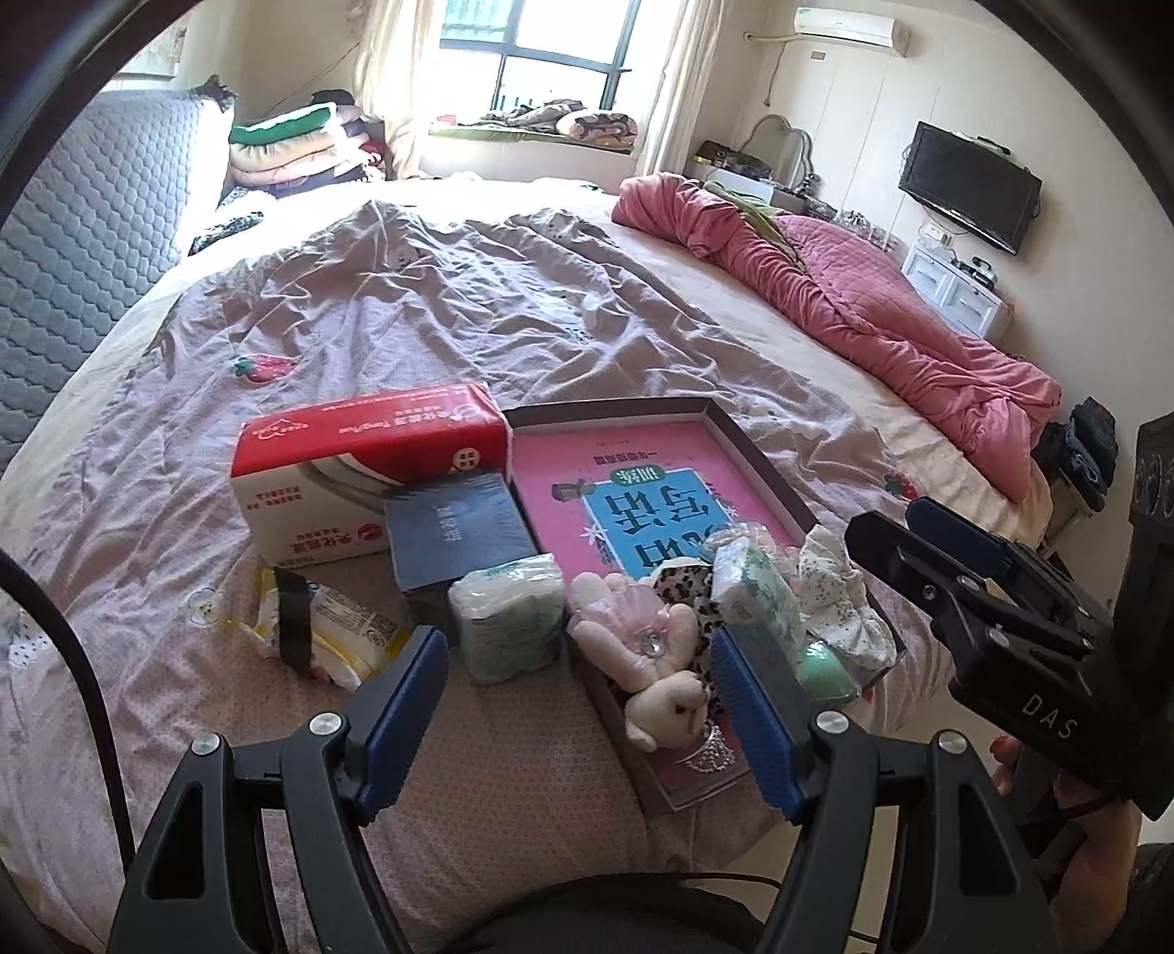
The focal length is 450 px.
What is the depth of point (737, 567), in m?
0.220
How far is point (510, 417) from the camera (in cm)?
35.1
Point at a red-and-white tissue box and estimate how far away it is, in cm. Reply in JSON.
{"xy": [367, 470], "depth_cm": 23.9}
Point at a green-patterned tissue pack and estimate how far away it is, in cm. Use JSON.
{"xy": [760, 595], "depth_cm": 21.2}
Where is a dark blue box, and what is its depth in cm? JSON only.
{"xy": [459, 533], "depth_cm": 23.3}
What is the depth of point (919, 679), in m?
0.308
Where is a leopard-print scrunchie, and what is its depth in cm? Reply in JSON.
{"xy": [687, 588], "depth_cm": 25.2}
